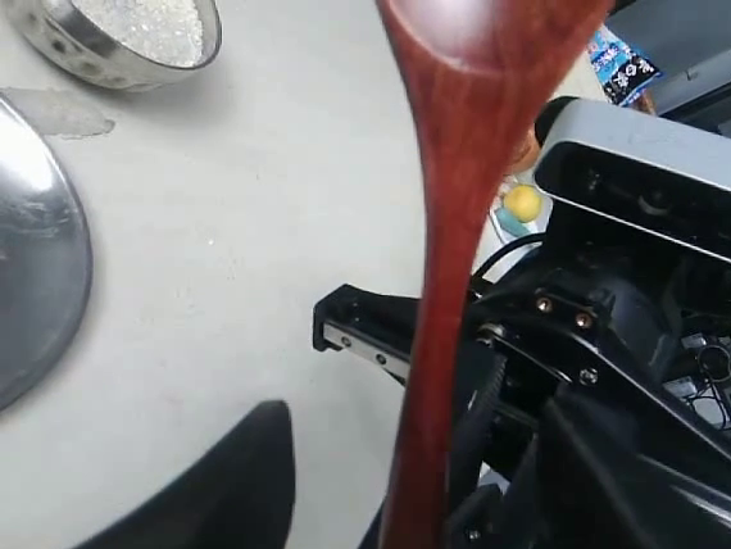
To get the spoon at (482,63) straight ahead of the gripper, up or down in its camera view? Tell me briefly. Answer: It's up.
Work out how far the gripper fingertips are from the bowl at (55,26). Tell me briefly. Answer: 13.2 inches in a straight line.
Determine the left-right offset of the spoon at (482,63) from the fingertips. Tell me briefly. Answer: Just about 0.3 inches right.
